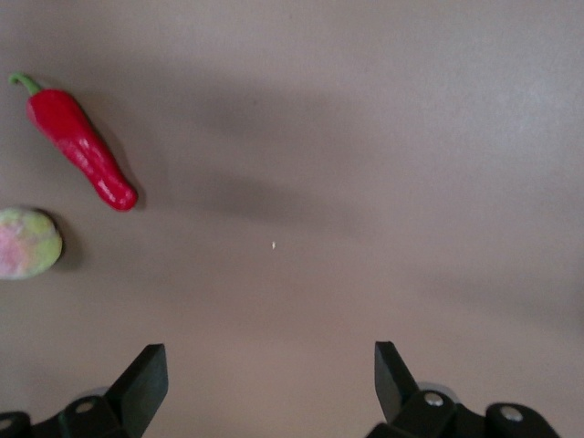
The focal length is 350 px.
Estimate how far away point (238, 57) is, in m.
0.313
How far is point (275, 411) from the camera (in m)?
0.440
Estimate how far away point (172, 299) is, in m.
0.415
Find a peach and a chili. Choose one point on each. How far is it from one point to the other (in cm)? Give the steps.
Peach: pixel (26, 242), depth ~ 36.8 cm
Chili: pixel (81, 147), depth ~ 33.7 cm
Difference across the image ~ 12.1 cm
Depth difference = 36.8 - 33.7 = 3.1 cm
Straight-line distance = sqrt(difference across the image**2 + depth difference**2) = sqrt(12.1**2 + 3.1**2) = 12.5 cm
